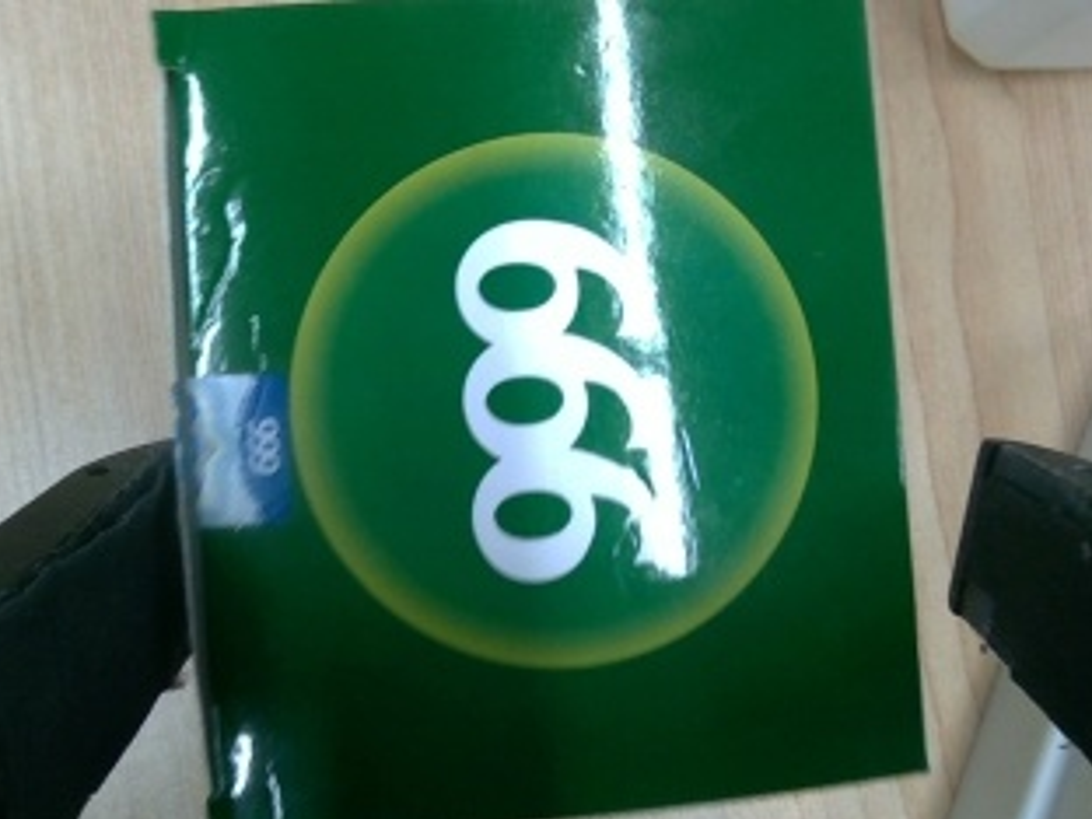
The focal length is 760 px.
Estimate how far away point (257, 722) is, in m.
0.076
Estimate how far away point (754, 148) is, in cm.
7.9
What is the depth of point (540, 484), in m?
0.077
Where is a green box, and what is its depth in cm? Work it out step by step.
Pixel: (540, 435)
Endpoints: (182, 429), (894, 372)
Apparent size = sqrt((894 - 182)^2 + (429 - 372)^2) = 714 px
Real size: about 7.4 cm
Distance = focal length * real size / apparent size = 760 * 7.4 / 714 = 7.9 cm
